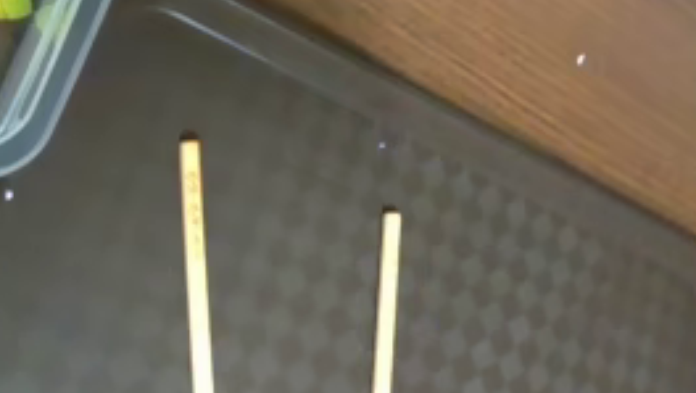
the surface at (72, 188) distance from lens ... 321 millimetres.
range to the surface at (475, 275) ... 412 millimetres.
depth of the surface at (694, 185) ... 499 millimetres.
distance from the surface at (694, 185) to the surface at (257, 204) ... 279 millimetres.
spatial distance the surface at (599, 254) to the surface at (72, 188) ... 273 millimetres.
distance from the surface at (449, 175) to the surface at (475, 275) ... 49 millimetres.
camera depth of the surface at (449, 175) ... 409 millimetres.
